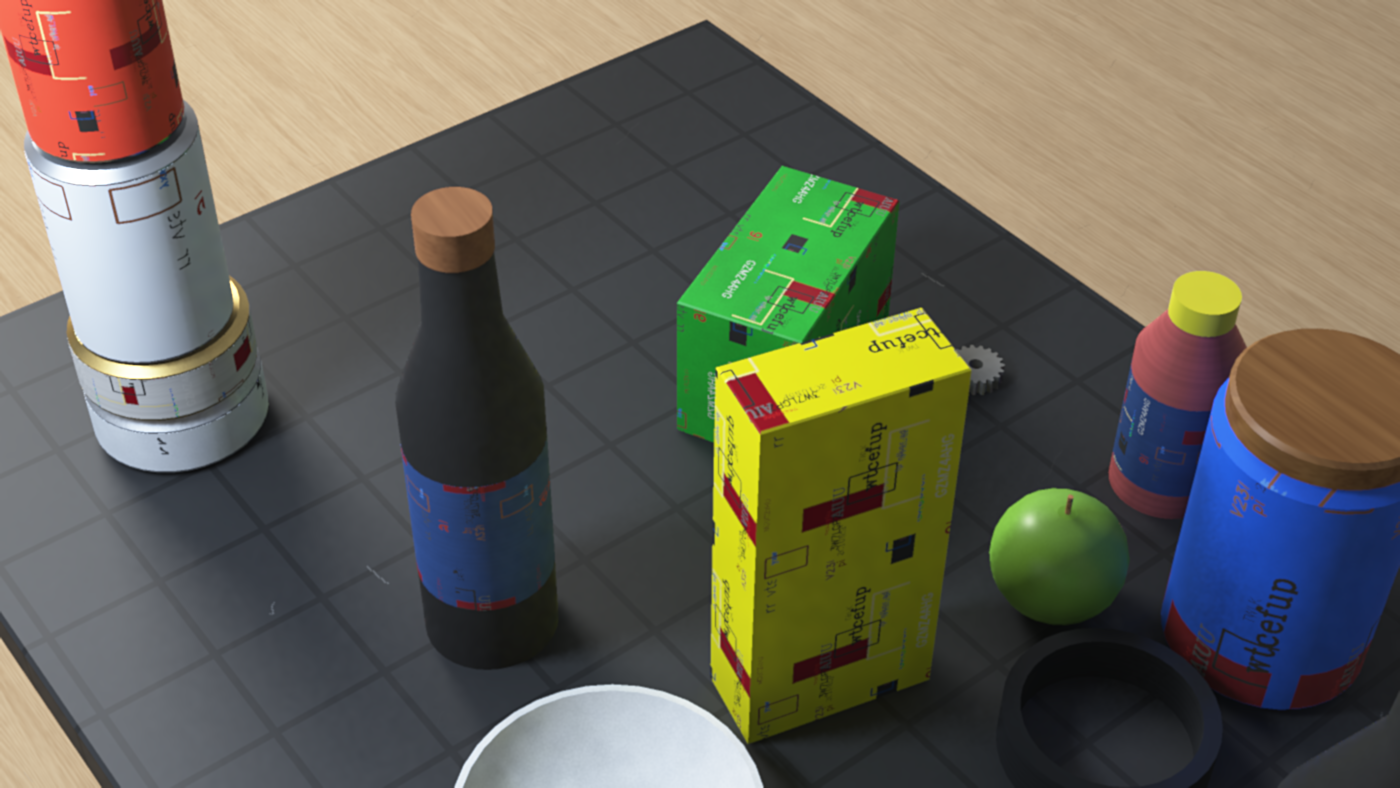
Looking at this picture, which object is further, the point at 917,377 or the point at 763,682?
the point at 763,682

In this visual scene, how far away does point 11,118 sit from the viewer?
242.8cm

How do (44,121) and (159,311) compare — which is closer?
(44,121)

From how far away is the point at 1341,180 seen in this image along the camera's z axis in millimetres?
2354

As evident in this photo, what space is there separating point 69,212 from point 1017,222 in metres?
1.583

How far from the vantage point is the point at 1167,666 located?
0.844 m

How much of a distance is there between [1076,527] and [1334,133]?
1.725m

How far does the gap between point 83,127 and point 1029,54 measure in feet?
6.187

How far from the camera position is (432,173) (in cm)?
113.3

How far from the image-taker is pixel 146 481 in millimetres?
952

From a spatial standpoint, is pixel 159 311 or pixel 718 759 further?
pixel 159 311

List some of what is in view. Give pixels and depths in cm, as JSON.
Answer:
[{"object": "bottle", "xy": [1175, 394], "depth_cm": 88.7}, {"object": "box", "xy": [832, 519], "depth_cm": 76.4}]

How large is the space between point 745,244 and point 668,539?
0.485ft

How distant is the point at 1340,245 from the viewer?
7.428 feet

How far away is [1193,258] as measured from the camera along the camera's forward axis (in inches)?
88.38

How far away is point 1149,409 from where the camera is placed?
902 millimetres

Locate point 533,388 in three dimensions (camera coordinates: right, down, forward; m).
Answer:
(-0.066, -0.002, 0.787)

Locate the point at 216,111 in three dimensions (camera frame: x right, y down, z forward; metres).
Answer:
(-0.598, -0.349, 2.441)
